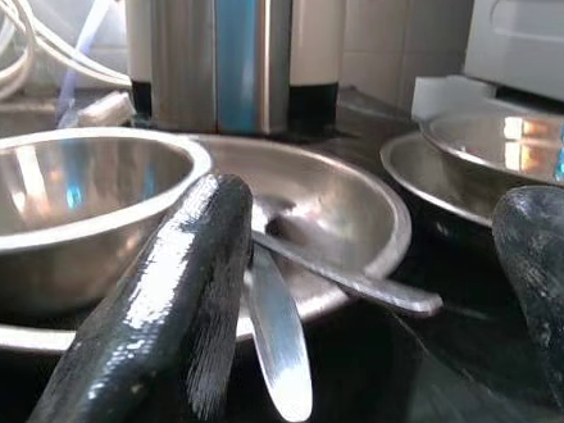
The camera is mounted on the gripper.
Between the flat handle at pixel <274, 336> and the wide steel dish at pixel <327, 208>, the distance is 4.7 inches.
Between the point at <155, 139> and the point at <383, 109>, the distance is 14.9 inches.
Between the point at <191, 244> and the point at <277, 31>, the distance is 13.2 inches.
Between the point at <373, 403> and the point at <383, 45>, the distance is 23.9 inches.
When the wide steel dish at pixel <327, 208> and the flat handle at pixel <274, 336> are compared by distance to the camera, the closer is the flat handle.
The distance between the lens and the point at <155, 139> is 9.0 inches.
